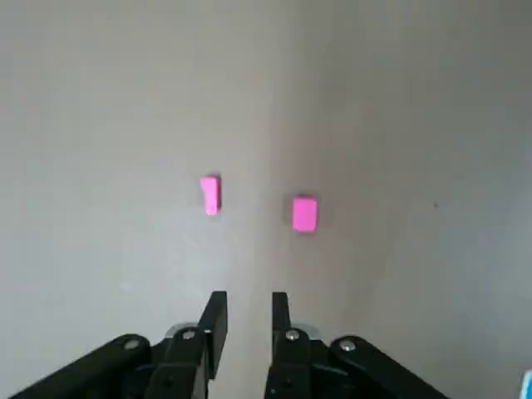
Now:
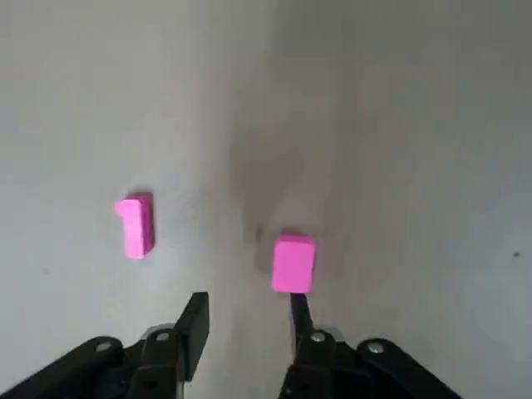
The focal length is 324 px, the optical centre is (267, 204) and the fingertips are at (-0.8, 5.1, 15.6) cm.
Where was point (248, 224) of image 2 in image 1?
[278, 192]
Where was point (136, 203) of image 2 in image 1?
[214, 180]
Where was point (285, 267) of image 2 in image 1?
[300, 215]
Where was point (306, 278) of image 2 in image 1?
[313, 222]
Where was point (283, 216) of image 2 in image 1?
[299, 184]
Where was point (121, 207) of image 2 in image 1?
[205, 183]
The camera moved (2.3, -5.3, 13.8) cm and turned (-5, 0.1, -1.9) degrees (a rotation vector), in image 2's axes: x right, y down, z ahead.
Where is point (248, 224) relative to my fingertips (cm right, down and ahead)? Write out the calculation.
Same point in image 1: (278, 192)
Lens distortion: small
Corrected for the turn = (278, 192) rotated by (5, -0.1, 1.9) degrees = (278, 164)
Disparity in y = 164 - 224 = -60 px
Pixels from centre = 164 - 204 = -40 px
Depth = (focal length × move down - pixels from centre × move ahead) / disparity = (324 × (-5.3) - (-40) × 13.8) / (-60) = (-1717.2 - (-552)) / (-60) = -1165.2 / (-60) = 19.4 cm
Right of the camera = (x - centre x) × depth / focal length = (248 - 267) × 19.4 / 324 = -1.1 cm
Down from the camera = (y - centre y) × depth / focal length = (224 - 204) × 19.4 / 324 = 1.2 cm
Offset = (right, down, depth) - fingertips = (-1.1, 1.2, 19.4) - (-0.8, 5.1, 15.6) = (-0.3, -3.9, 3.8) cm
If I closed now, would that point be between the fingertips? no
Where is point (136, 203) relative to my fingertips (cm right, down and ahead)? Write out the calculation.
Same point in image 1: (214, 180)
Lens distortion: small
Corrected for the turn = (214, 180) rotated by (5, -0.1, 1.9) degrees = (214, 150)
Disparity in x = 214 - 136 = 78 px
Pixels from centre = 214 - 267 = -53 px
Depth = (focal length × move right - pixels from centre × move ahead) / disparity = (324 × 2.3 - (-53) × 13.8) / 78 = (745.2 - (-731.4)) / 78 = 1476.6 / 78 = 18.9 cm
Right of the camera = (x - centre x) × depth / focal length = (136 - 267) × 18.9 / 324 = -7.6 cm
Down from the camera = (y - centre y) × depth / focal length = (203 - 204) × 18.9 / 324 = -0.1 cm
Offset = (right, down, depth) - fingertips = (-7.6, -0.1, 18.9) - (-0.8, 5.1, 15.6) = (-6.8, -5.2, 3.3) cm
If I closed now, would that point be between the fingertips? no
